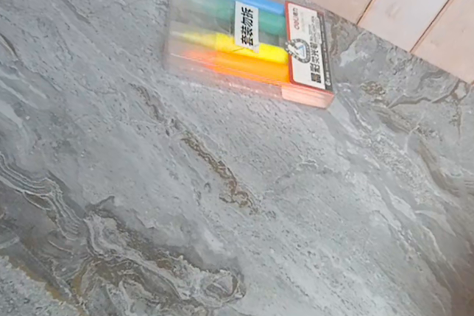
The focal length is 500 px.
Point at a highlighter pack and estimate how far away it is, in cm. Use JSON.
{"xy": [244, 41], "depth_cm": 38.7}
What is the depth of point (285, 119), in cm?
38.9
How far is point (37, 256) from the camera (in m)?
0.276
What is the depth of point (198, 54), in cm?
36.7
